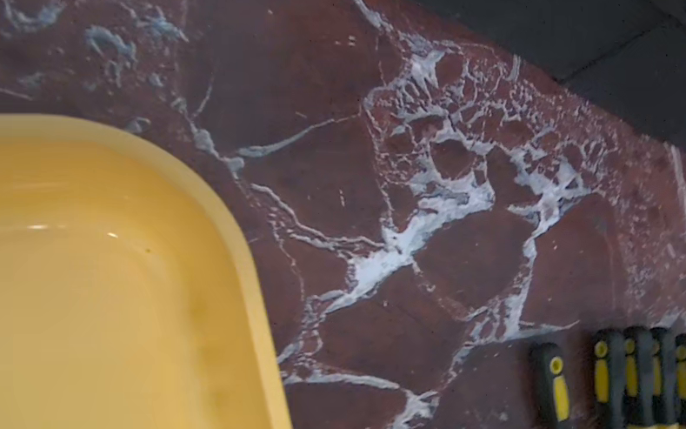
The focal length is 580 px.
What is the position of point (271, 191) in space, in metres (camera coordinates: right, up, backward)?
(-0.027, 0.008, -0.270)

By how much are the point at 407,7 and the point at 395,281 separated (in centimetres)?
13.4

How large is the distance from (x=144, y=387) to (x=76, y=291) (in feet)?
0.130

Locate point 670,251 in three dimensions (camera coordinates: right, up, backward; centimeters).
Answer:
(22.4, -2.2, -35.9)

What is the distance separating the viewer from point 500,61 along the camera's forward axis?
331 mm

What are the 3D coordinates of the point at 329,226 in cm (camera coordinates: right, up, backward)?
(-0.3, -0.6, -27.6)

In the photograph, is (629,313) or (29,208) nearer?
(29,208)

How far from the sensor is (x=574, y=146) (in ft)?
1.119

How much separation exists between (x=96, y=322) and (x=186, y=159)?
2.66 inches

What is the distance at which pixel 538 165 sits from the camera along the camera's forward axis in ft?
1.076

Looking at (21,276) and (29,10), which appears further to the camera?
(29,10)

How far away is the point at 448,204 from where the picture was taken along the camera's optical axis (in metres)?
0.301

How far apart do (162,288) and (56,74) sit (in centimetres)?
8.1

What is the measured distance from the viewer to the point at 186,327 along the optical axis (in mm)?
241

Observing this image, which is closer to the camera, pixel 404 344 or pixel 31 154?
pixel 31 154

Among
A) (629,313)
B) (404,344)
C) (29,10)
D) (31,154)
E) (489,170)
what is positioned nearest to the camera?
(31,154)

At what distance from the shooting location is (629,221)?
34.9 centimetres

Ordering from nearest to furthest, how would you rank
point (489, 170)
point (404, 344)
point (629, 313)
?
1. point (404, 344)
2. point (489, 170)
3. point (629, 313)

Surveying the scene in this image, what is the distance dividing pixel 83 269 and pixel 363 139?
0.414 feet

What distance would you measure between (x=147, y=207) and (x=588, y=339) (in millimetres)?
242

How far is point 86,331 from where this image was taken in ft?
0.760

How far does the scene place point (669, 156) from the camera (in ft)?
1.224

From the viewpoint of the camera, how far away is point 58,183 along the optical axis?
212mm
